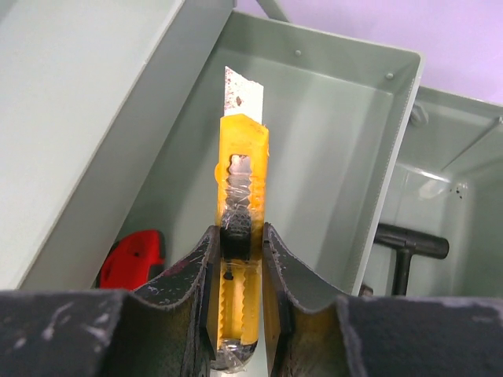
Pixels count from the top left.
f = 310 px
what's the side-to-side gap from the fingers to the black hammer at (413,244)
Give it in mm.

Right 161 mm

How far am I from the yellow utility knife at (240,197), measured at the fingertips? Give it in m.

0.023 m

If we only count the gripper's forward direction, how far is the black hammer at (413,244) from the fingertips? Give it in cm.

7.1 cm

